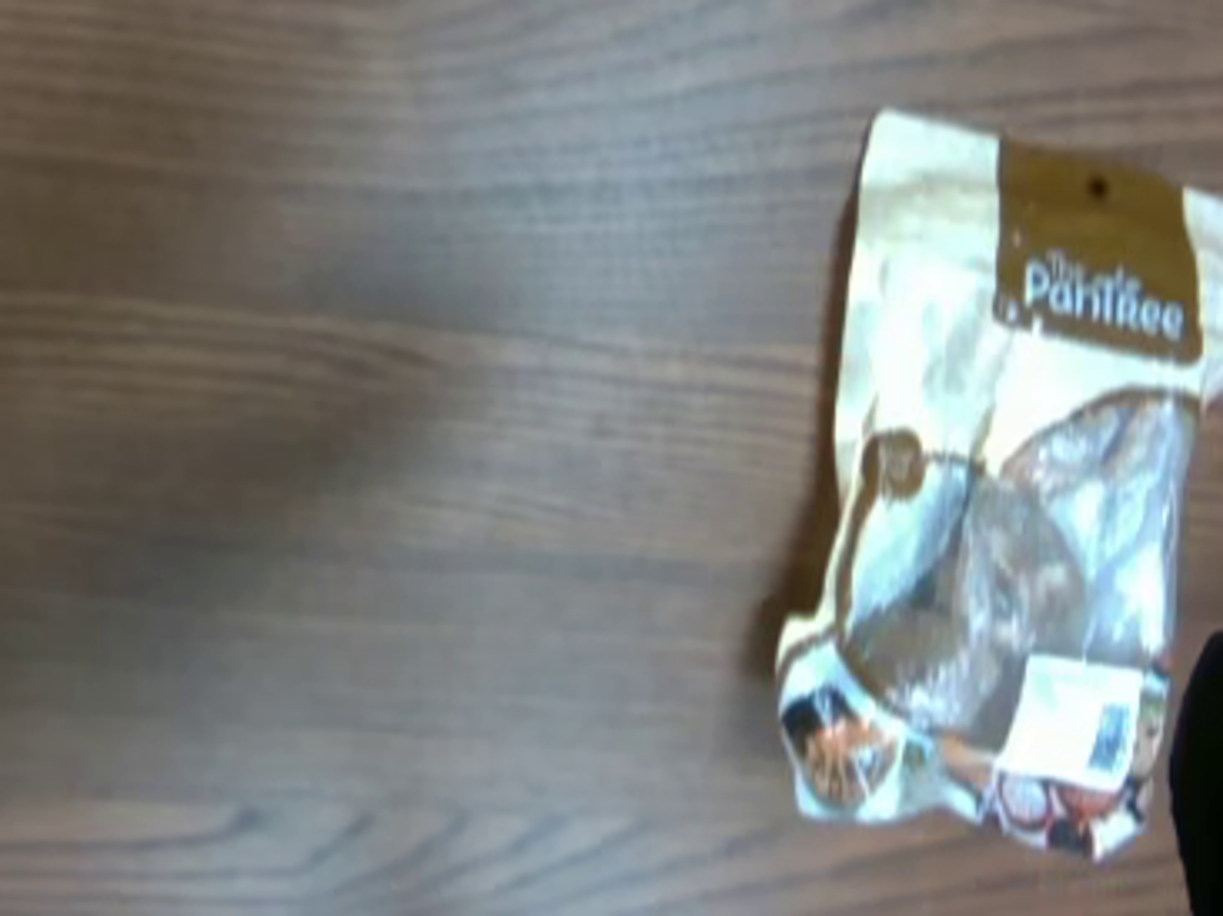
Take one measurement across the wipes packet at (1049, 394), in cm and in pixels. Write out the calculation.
True size ~ 22.0 cm
Endpoints: (975, 821), (1090, 159)
Size in the image = sqrt((1090 - 975)**2 + (821 - 159)**2) = 672 px
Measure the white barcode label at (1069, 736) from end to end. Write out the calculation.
True size ~ 3.8 cm
Endpoints: (1060, 779), (1085, 664)
Size in the image = sqrt((1085 - 1060)**2 + (779 - 664)**2) = 118 px
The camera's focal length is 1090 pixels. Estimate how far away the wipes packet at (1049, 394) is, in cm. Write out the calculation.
Distance = focal length * true size / size in the image = 1090 * 22.0 / 672 = 35.7 cm
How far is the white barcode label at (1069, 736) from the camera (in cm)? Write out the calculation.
Distance = focal length * true size / size in the image = 1090 * 3.8 / 118 = 35.1 cm
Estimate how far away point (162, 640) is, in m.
0.341
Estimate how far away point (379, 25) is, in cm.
33.1
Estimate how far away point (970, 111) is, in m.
0.355
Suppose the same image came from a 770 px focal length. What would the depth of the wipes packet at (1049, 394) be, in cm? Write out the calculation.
Distance = focal length * true size / size in the image = 770 * 22.0 / 672 = 25.2 cm
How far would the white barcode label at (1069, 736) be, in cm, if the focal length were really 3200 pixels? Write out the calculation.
Distance = focal length * true size / size in the image = 3200 * 3.8 / 118 = 103.1 cm
